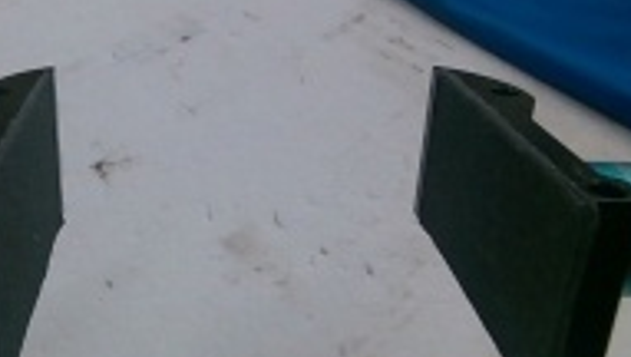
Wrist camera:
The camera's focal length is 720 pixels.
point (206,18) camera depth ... 288 millimetres
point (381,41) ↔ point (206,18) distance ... 72 millimetres
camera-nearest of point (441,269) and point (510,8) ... point (441,269)
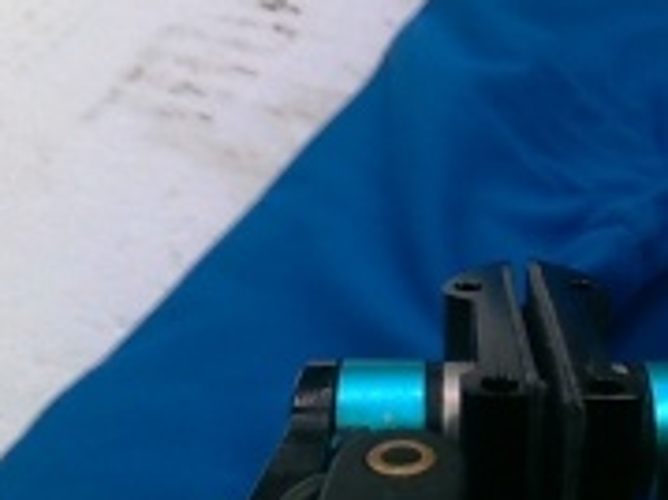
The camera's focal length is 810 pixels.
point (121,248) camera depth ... 218 millimetres
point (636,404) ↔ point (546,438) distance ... 12 millimetres
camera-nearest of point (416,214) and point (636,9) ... point (416,214)
